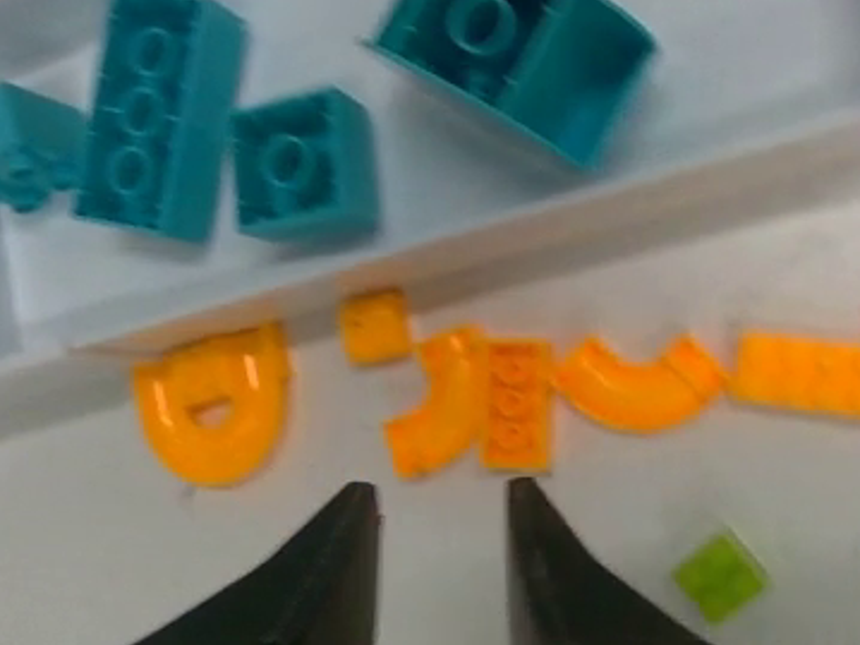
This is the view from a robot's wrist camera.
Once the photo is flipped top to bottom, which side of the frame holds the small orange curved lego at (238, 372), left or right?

Left

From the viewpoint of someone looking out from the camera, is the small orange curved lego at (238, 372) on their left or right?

Left

